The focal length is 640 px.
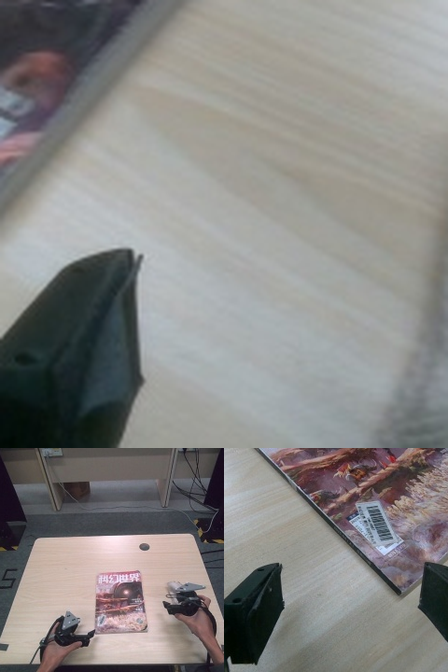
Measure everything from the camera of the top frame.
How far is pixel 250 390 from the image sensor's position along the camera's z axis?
0.477 feet

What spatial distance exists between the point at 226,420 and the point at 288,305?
3.1cm

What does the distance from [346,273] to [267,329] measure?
2.5 centimetres

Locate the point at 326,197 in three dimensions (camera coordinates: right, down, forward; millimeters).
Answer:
(28, -7, 169)

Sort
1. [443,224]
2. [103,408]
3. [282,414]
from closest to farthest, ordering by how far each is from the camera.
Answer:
[103,408] → [282,414] → [443,224]

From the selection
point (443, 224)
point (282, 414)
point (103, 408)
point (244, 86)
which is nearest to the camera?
point (103, 408)

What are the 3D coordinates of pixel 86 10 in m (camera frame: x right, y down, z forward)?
(-0.041, -0.064, 0.197)

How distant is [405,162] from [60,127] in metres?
0.10

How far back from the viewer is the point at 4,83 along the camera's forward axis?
7.27 inches

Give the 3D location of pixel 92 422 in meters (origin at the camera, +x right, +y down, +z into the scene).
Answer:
(-0.015, 0.023, 0.075)

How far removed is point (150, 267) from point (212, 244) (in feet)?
0.06

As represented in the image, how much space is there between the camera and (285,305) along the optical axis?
0.509 feet

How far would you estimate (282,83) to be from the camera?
189 millimetres

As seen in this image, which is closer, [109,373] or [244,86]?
[109,373]

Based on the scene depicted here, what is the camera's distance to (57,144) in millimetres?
179

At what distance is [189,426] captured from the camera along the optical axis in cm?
14.2

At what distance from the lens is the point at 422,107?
0.18 m

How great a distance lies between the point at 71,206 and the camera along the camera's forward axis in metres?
0.17

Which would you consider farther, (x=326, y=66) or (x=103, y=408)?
(x=326, y=66)

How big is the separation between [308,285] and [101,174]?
2.54 inches

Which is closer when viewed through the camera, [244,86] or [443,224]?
[443,224]

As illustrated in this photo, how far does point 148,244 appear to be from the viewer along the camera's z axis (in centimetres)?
16.5

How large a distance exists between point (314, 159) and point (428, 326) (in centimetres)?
5.5
